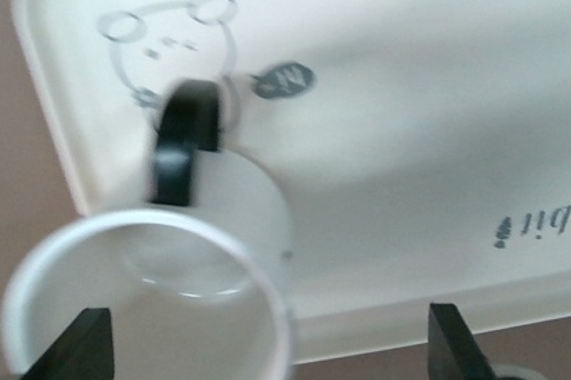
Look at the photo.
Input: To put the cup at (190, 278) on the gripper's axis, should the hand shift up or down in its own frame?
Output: For pointing at the cup at (190, 278), the required vertical shift in the end effector's frame is down.
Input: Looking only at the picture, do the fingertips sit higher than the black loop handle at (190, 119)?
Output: No.
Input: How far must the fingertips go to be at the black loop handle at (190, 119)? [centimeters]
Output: The straight-line distance between the gripper tips and the black loop handle at (190, 119) is 7.0 centimeters.
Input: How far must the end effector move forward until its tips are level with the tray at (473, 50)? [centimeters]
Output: Along the gripper's pointing direction, the tray at (473, 50) lies ahead of the fingertips by 8.5 centimeters.
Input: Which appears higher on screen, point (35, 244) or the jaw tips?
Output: Point (35, 244) is higher in the photo.
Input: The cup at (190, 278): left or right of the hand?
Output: To bring the tool in line with the cup at (190, 278), nudge it left.
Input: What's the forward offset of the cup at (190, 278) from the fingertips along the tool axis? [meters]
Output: The fingertips would come level with the cup at (190, 278) after a forward move of 0.095 meters.
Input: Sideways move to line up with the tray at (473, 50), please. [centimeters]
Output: To line the gripper up with the tray at (473, 50), it needs to move 8.5 centimeters right.
